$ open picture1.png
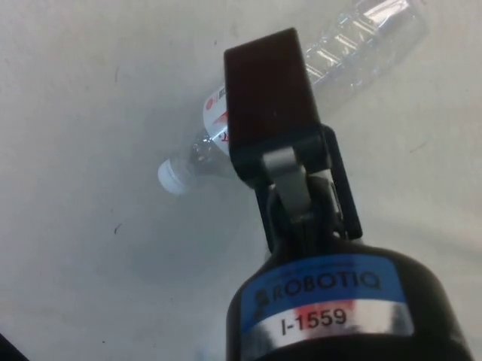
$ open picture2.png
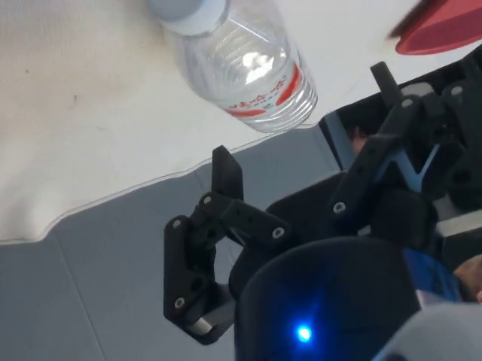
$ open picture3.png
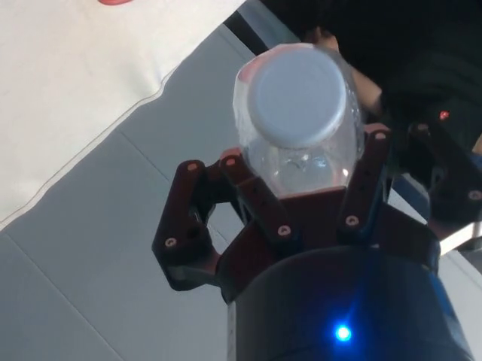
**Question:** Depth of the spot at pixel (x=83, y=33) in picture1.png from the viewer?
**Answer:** about 34 centimeters

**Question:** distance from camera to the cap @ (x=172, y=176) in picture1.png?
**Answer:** about 37 centimeters

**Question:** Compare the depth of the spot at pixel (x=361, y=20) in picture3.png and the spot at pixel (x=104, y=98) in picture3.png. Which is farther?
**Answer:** the spot at pixel (x=361, y=20) in picture3.png

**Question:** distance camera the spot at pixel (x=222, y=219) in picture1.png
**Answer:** about 46 centimeters

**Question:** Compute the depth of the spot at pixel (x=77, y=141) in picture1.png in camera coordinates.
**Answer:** about 40 centimeters

